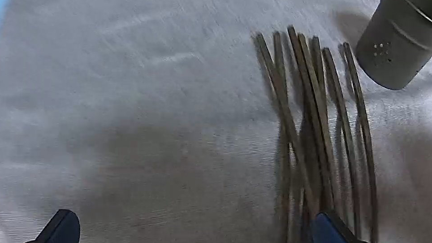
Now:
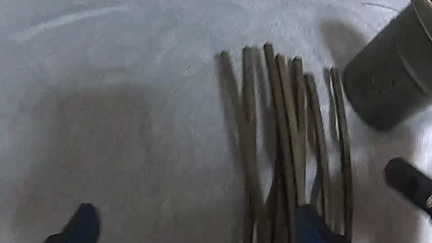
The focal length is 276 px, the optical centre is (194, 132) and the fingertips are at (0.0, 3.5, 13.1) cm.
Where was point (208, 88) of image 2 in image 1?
[249, 58]
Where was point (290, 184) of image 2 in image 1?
[316, 123]
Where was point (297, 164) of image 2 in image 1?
[320, 110]
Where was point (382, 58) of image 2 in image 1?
[379, 27]
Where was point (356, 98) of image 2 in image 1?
[366, 64]
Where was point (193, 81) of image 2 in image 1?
[238, 54]
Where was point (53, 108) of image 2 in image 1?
[134, 76]
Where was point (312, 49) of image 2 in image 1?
[328, 33]
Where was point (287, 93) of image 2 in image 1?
[308, 60]
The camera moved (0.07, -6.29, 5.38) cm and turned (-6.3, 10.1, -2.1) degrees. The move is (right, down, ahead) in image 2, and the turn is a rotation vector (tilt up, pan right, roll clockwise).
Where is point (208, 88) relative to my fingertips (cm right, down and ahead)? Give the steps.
In image 1: (249, 58)
Lens distortion: small
With the camera's turn undone = (249, 58) rotated by (6.3, -10.1, 2.1) degrees = (204, 27)
Parallax in y = 27 − 88 = -61 px
Pixels from centre = 27 − 132 = -105 px
Depth = (focal length × move down − pixels from centre × move ahead) / parallax = (276 × (-6.29) − (-105) × 5.38) / (-61) = (-1736.04 − (-564.9)) / (-61) = -1171.14 / (-61) = 19.2 cm
Right of the camera = (x − centre x) × depth / focal length = (208 − 194) × 19.2 / 276 = 1.0 cm
Down from the camera = (y − centre y) × depth / focal length = (88 − 132) × 19.2 / 276 = -3.1 cm
Offset = (right, down, depth) − fingertips = (1.0, -3.1, 19.2) − (0.0, 3.5, 13.1) = (1.0, -6.6, 6.1) cm
If I closed now, would that point be between the fingertips? no
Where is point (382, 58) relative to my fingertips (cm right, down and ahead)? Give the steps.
In image 1: (379, 27)
Lens distortion: too large to triangulate
Depth by eye ≈ 16.5 cm
Right of the camera ≈ 14.0 cm
Down from the camera ≈ -5.5 cm
Offset = (right, down, depth) − fingertips = (14.0, -5.5, 16.5) − (0.0, 3.5, 13.1) = (14.0, -9.0, 3.4) cm
If I closed now, would that point be between the fingertips? no
